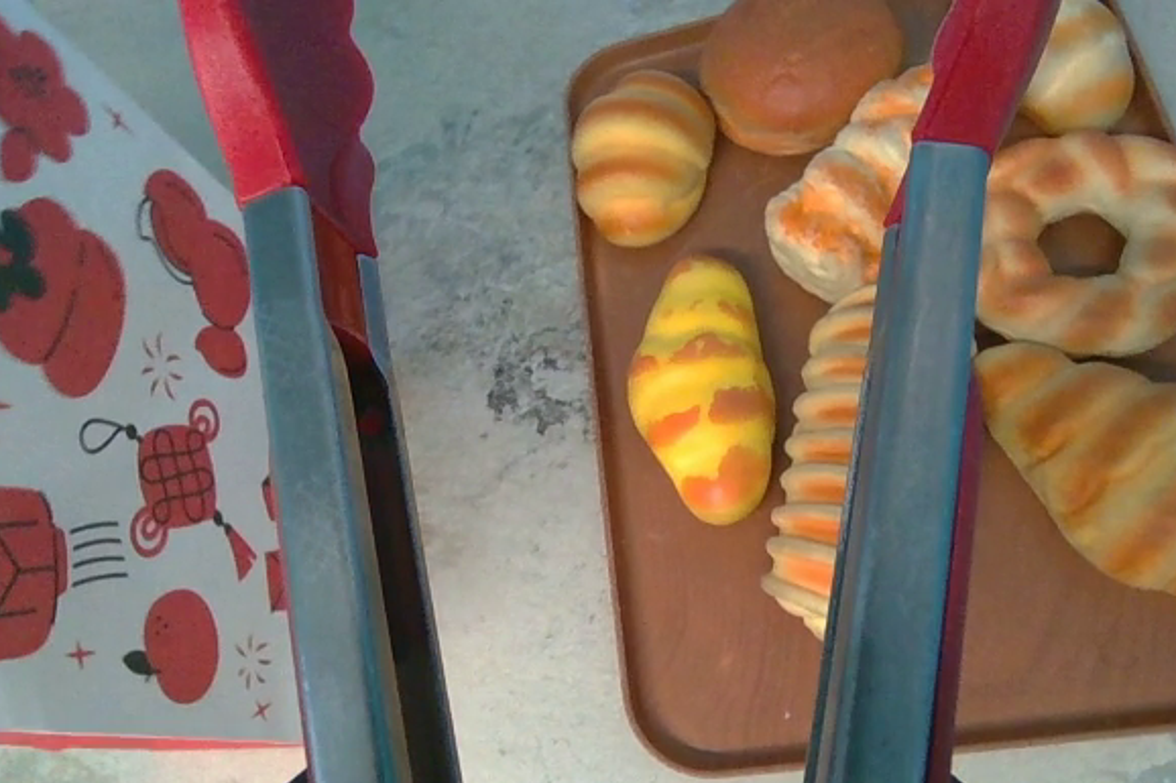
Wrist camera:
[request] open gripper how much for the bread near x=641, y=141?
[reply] About 6.7 centimeters.
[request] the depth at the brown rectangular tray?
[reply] About 29.9 centimeters.
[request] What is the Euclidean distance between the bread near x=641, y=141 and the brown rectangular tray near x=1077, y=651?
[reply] About 28.5 centimeters.
